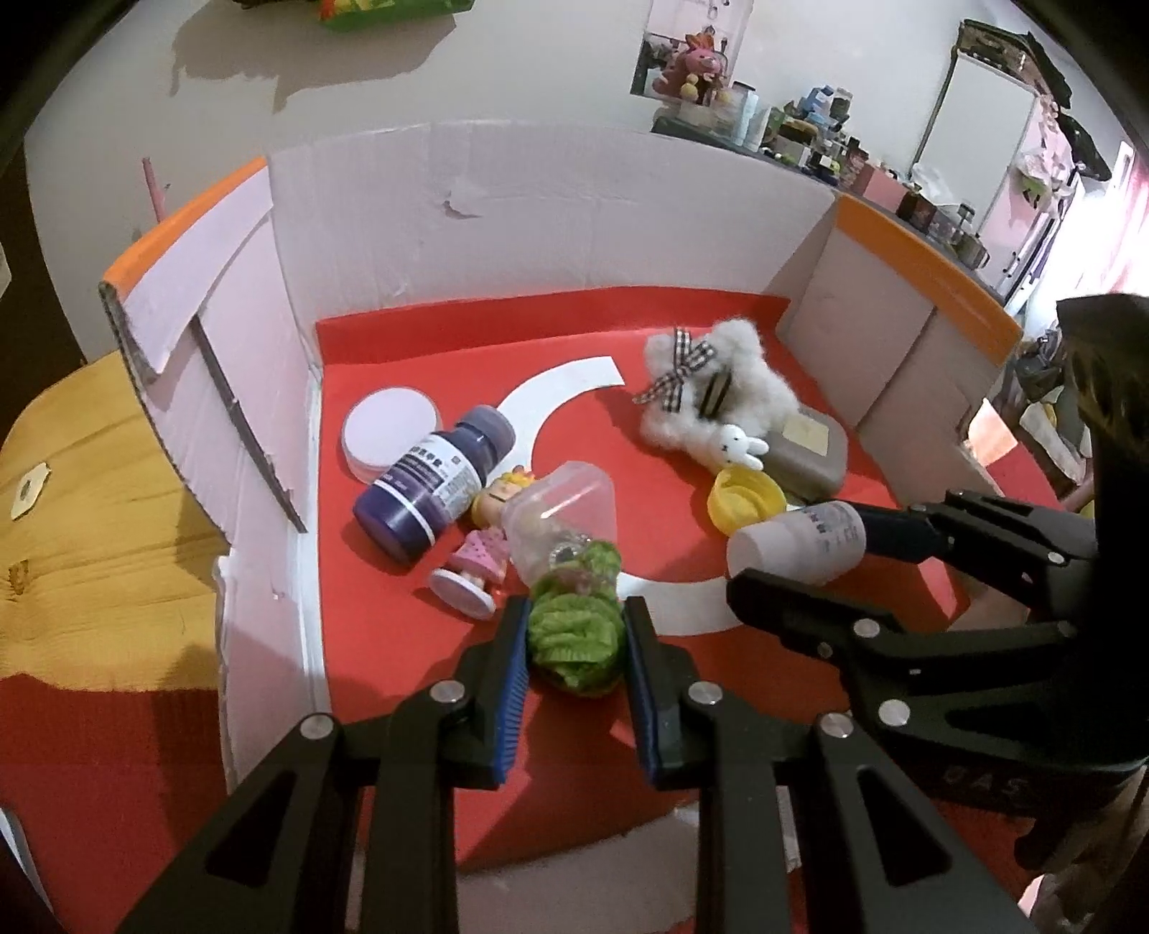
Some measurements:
Find the real distance, not the image one, between the crinkled green paper ball at (579,632) and the small pink-dressed figurine at (478,564). Tell me briefly. ~1.4 inches
Tell me the distance from the viewpoint to the crinkled green paper ball at (579,632). Tell me briefly. 3.9 inches or so.
From this photo, how wide is the dark purple plastic bottle at (431,488)? Answer in a sentence. That'd be about 1.0 inches.
Compute the depth of the dark purple plastic bottle at (431,488) in camera coordinates. Tell me briefly. 4.8 inches.
Could you estimate how far the small pink-dressed figurine at (478,564) is from the camera? Answer in a sentence. It's 4.7 inches away.
I'm wondering how far the white round lid at (390,433) is from the dark purple plastic bottle at (431,488). Answer in a sentence. The distance is about 1.6 inches.
